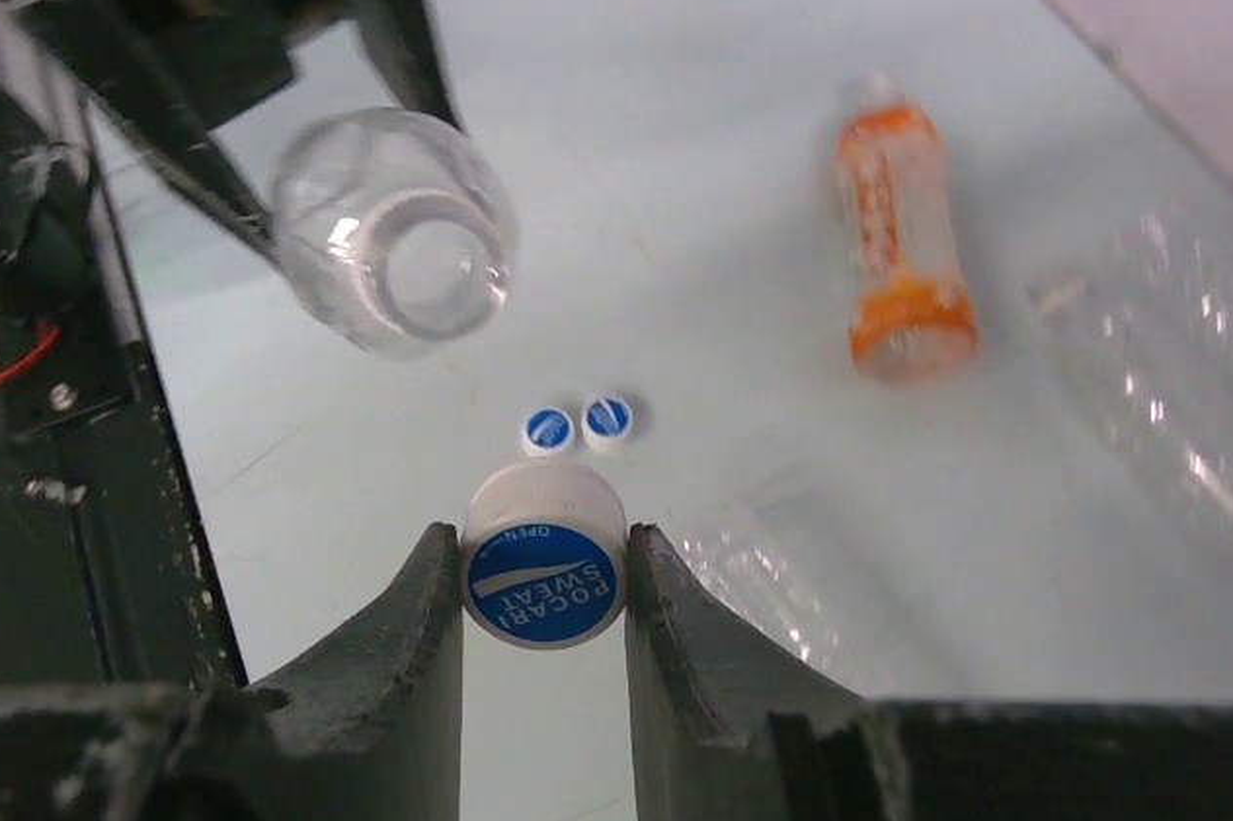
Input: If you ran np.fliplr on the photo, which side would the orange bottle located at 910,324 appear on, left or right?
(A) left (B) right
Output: (A) left
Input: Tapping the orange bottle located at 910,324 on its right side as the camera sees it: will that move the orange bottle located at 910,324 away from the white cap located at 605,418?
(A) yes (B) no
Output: (B) no
